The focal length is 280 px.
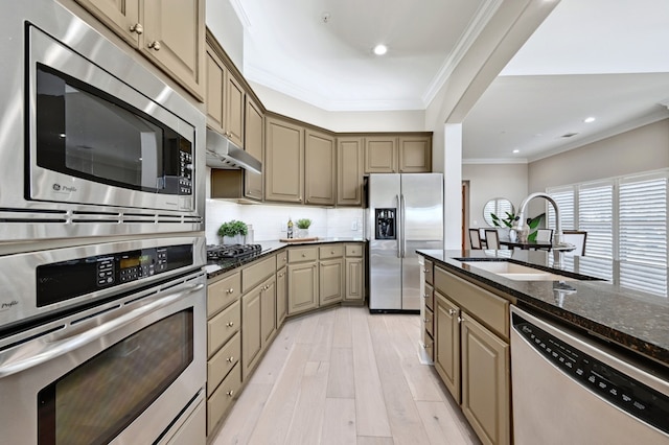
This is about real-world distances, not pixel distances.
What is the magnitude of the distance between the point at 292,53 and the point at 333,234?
244 cm

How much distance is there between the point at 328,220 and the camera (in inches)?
169

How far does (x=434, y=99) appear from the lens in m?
3.78

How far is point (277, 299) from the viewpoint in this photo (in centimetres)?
275

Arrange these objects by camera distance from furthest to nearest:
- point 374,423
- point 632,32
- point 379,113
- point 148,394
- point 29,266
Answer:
1. point 379,113
2. point 632,32
3. point 374,423
4. point 148,394
5. point 29,266

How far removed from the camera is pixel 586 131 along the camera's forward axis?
5.12 m

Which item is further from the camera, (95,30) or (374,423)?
(374,423)

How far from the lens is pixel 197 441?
1.13m

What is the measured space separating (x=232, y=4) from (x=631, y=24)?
11.3 ft

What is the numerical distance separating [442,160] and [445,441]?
9.71 ft

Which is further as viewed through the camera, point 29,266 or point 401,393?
point 401,393

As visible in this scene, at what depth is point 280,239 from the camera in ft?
12.3

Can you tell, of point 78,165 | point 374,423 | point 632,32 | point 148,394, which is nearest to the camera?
point 78,165

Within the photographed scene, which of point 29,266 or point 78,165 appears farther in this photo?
point 78,165

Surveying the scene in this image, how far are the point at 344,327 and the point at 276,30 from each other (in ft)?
10.2

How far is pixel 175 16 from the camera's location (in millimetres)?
1048

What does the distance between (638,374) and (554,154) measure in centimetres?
760

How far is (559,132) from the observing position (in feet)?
17.0

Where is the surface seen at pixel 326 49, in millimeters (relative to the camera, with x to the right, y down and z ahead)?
(-85, -1867, 2994)

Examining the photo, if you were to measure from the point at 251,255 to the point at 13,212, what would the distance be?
5.04ft

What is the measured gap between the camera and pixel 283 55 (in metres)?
3.11

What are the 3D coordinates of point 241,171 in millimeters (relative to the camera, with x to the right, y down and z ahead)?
(-873, -479, 2619)

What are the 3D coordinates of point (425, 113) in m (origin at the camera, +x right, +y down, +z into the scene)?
(1.36, -1.62, 4.12)
